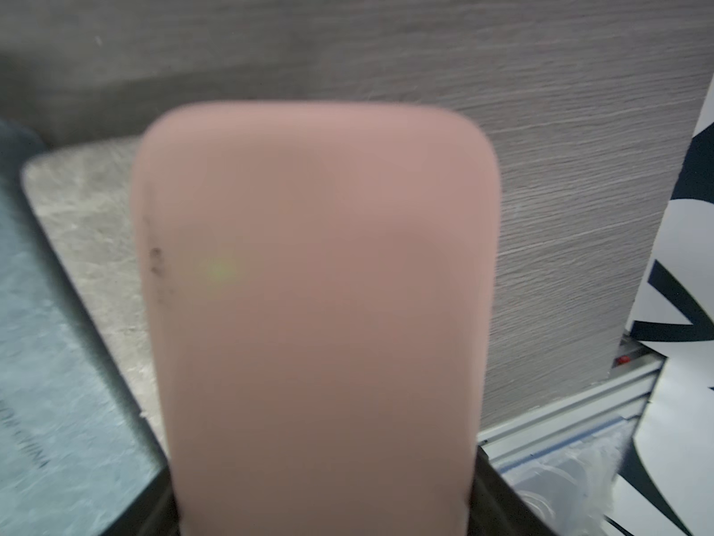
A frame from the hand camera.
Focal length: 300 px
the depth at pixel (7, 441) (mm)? 99 mm
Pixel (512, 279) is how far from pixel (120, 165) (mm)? 209 mm
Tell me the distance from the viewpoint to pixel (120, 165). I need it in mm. 85 mm
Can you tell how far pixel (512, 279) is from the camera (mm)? 201 mm
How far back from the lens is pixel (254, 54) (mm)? 113 mm
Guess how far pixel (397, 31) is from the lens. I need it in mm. 127 mm
